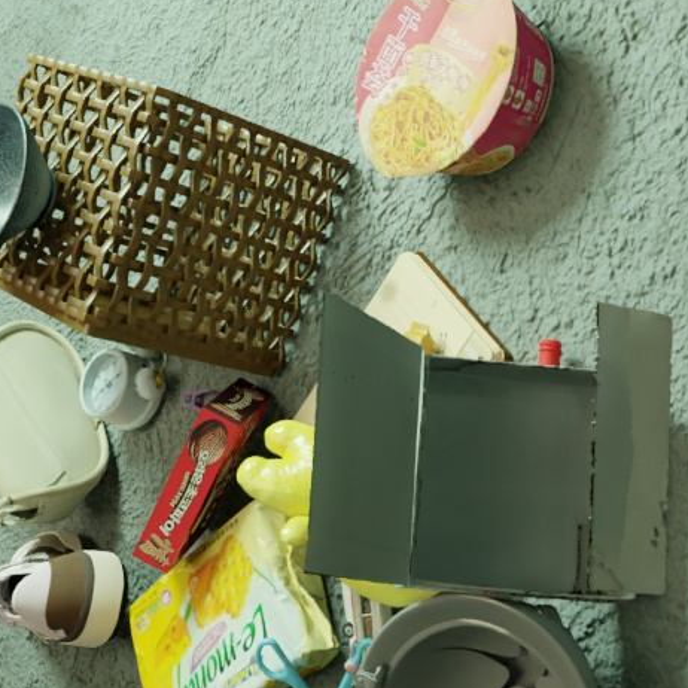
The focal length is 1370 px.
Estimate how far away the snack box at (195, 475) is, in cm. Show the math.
Endpoints: (250, 383), (148, 565)
Real span ≈ 19.0 cm
Span in the image = √((250 - 148)² + (565 - 383)²) = 209 px
Distance from the camera = focal length · real span / span in the image = 1370 · 19.0 / 209 = 124.5 cm
